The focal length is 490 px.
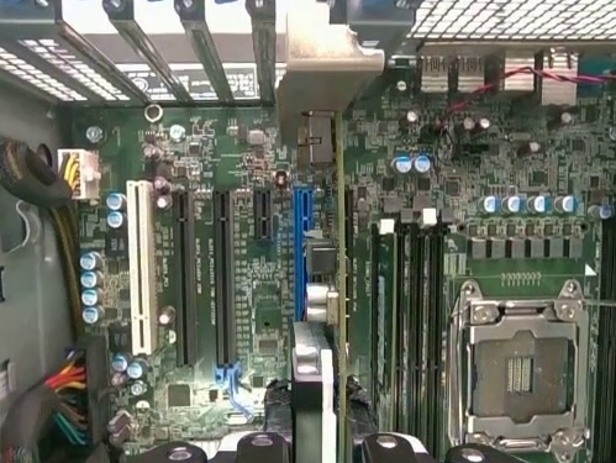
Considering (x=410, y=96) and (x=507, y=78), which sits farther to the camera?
(x=410, y=96)

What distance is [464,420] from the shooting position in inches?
10.21

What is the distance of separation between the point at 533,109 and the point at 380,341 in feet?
0.47

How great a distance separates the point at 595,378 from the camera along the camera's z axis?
266mm

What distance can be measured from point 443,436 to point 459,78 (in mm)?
186

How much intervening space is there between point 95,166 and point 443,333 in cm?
19.8

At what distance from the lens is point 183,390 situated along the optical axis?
251 mm

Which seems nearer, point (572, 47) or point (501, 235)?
point (572, 47)

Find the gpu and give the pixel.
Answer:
(324, 361)

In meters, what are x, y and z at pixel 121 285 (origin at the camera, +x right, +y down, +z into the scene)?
(-0.096, 0.028, 0.246)

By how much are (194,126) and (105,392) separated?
0.14m

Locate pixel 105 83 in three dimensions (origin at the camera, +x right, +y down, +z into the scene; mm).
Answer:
(-86, -63, 205)

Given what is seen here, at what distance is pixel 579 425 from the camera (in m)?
0.27

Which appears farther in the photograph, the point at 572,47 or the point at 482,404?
the point at 482,404

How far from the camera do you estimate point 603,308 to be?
262mm

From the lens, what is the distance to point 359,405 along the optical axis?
14.0 centimetres

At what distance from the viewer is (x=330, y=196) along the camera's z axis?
0.25 m

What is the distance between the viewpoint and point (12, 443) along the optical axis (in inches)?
7.06

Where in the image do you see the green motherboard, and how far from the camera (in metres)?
(428, 199), 0.252 metres
